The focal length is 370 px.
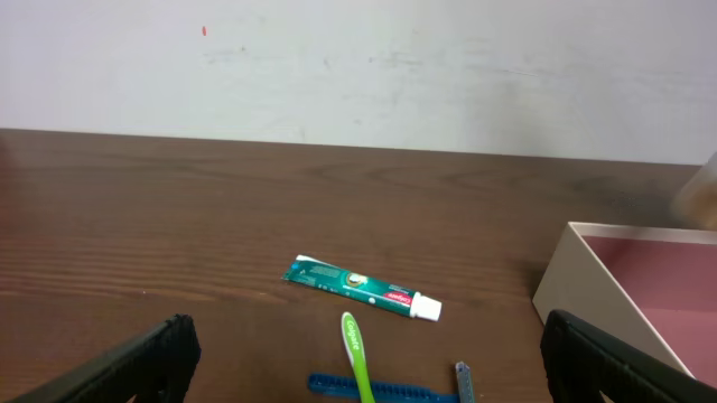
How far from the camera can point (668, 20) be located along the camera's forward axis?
20.73 inches

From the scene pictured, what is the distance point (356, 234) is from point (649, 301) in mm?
289

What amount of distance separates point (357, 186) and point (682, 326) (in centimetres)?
36.9

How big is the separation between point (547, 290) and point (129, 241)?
40.4 cm

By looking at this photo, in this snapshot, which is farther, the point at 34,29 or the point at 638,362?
the point at 34,29

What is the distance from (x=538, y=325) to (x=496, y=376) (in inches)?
2.94

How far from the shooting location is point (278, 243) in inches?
15.15

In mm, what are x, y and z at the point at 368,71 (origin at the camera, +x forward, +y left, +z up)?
(553, -11, 201)

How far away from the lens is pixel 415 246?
1.307 ft

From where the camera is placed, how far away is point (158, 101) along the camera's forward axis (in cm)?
56.8

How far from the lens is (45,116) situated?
57.6 cm

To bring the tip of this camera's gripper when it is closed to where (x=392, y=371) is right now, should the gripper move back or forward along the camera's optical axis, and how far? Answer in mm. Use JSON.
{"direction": "forward", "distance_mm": 173}

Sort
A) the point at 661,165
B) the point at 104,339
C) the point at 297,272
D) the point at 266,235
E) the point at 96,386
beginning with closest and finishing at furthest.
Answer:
1. the point at 96,386
2. the point at 104,339
3. the point at 297,272
4. the point at 266,235
5. the point at 661,165

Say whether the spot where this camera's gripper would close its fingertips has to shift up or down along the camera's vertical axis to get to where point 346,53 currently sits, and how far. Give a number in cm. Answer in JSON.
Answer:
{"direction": "up", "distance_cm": 25.6}

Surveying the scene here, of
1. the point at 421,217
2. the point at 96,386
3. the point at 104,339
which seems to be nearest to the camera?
the point at 96,386

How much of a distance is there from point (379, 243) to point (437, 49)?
0.321 meters

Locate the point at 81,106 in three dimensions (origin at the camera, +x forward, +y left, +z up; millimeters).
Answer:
(569, 442, 152)

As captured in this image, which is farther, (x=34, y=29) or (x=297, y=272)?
(x=34, y=29)

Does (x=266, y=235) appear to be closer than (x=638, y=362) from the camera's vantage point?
No

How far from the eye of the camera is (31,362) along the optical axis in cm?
25.3

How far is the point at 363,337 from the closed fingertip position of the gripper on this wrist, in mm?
211

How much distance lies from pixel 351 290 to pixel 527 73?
45.6cm

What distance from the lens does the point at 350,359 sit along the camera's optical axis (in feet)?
0.864

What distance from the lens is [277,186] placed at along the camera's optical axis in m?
0.485

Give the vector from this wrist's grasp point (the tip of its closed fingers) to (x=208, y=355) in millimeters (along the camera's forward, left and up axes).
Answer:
(173, 112, -79)

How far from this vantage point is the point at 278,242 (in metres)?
0.387

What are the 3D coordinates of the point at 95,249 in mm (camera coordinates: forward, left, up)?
(355, 261, -46)
